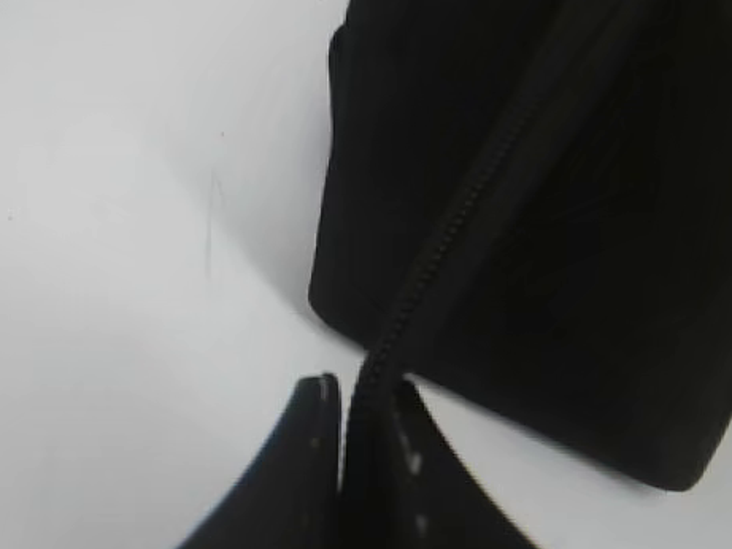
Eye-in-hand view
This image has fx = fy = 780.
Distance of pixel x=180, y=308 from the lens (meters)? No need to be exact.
around 0.29 m
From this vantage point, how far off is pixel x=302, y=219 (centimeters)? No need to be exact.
around 31 cm
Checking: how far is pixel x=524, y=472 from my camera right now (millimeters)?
around 269 mm
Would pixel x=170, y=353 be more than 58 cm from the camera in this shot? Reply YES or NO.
NO
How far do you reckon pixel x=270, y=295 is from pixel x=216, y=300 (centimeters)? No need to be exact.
around 2 cm
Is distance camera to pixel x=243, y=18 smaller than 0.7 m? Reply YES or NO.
YES
